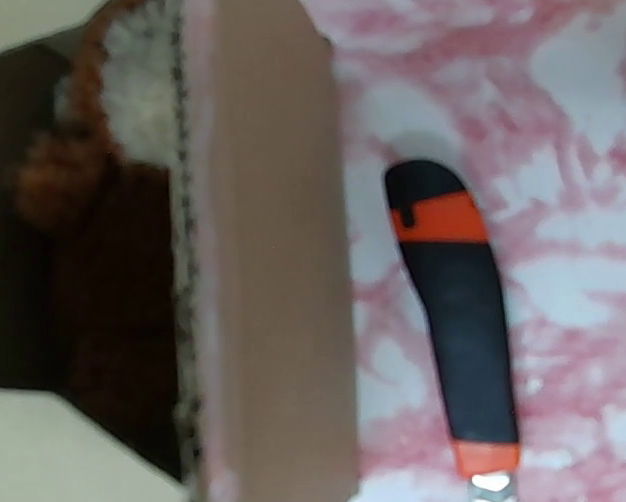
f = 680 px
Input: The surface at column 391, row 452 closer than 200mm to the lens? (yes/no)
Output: No
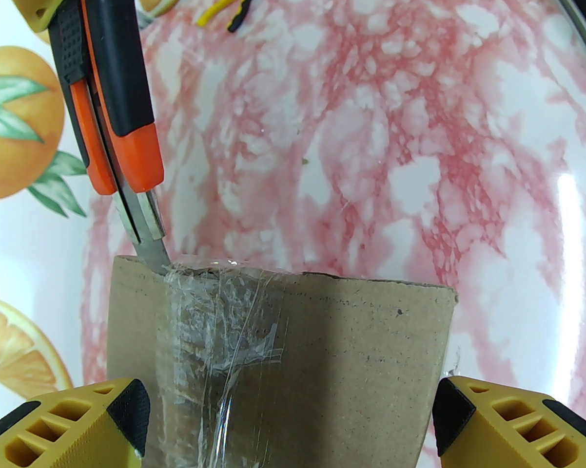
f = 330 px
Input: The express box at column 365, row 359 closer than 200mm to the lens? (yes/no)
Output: Yes
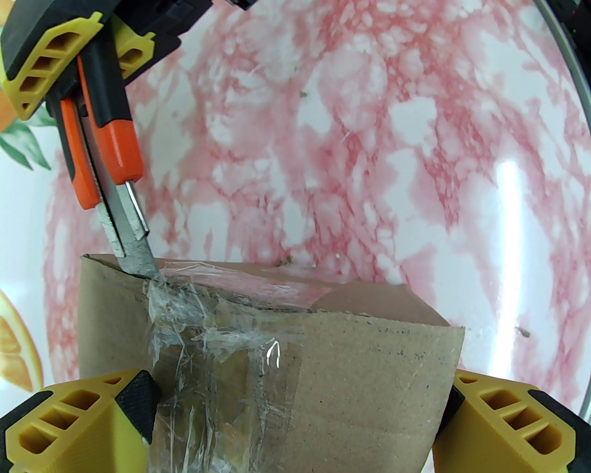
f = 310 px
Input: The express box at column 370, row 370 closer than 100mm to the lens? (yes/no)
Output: Yes
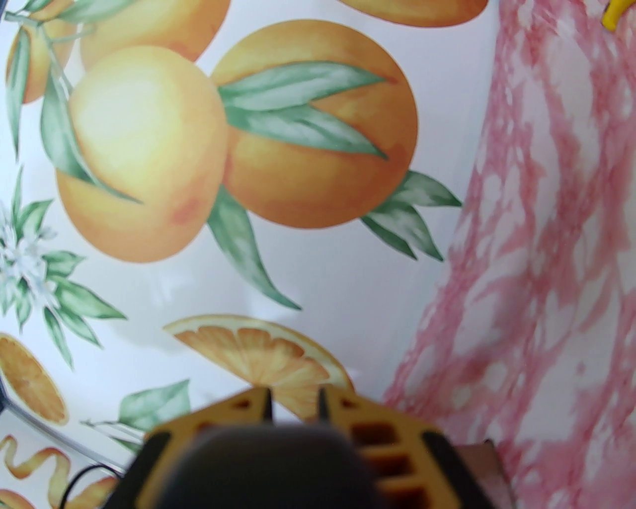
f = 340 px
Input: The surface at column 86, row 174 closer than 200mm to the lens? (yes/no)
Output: No
